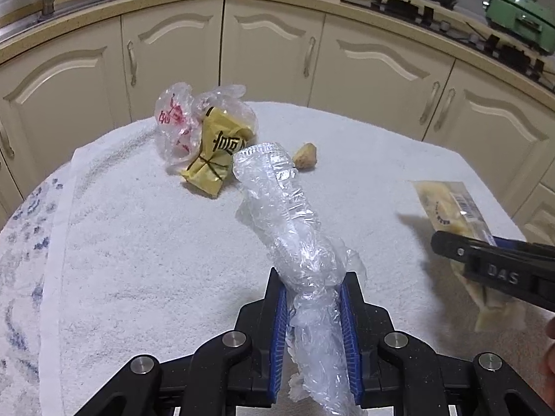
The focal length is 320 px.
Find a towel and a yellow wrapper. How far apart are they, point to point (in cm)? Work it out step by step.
Towel: at (154, 267), depth ≈ 20.2 cm
Yellow wrapper: at (225, 135), depth ≈ 26.1 cm
Gap across the image ≈ 10.9 cm
Depth gap = 26.1 − 20.2 = 5.9 cm
Total distance = √(gap across the image² + depth gap²) = √(10.9² + 5.9²) = 12.4 cm
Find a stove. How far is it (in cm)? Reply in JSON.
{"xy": [416, 4], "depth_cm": 85.6}
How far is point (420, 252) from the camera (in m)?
0.257
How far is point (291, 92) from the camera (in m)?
1.045
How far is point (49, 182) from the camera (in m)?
0.235
